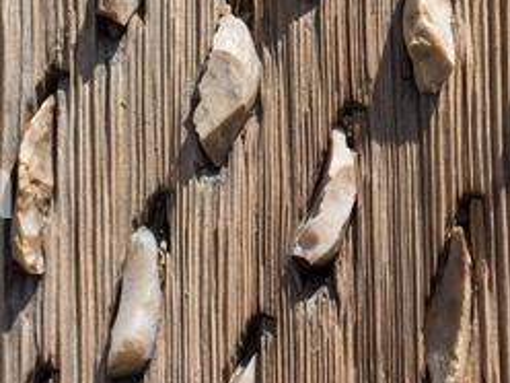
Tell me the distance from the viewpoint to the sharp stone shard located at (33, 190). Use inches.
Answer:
about 19.1 in
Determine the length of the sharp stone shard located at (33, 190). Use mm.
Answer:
about 43 mm
